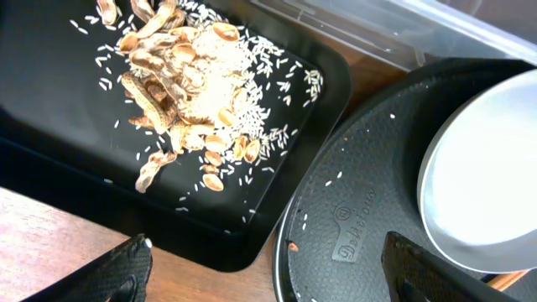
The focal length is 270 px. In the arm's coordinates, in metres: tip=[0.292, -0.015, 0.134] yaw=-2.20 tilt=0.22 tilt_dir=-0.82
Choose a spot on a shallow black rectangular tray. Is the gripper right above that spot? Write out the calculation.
Shallow black rectangular tray: pixel (50, 126)
Spot straight below the gripper: (260, 151)
Error right in the picture ≈ -0.167 m
Error up in the picture ≈ 0.022 m
Picture right, in the arm's axes = (cos(yaw), sin(yaw)) = (cos(-2.20), sin(-2.20)) = (-0.589, -0.808)
Picture up, in the arm's axes = (-sin(yaw), cos(yaw)) = (0.808, -0.589)
Move = error right · picture right + error up · picture up = -0.167 · (-0.589, -0.808) + 0.022 · (0.808, -0.589) = (0.116, 0.122) m
Target = tip + move = (0.292, -0.015) + (0.116, 0.122) = (0.408, 0.107) m
Distance to move = √(0.116² + 0.122²) = 0.168 m
Lined up (within 0.02 m)? 0.168 ≥ 0.02, so no
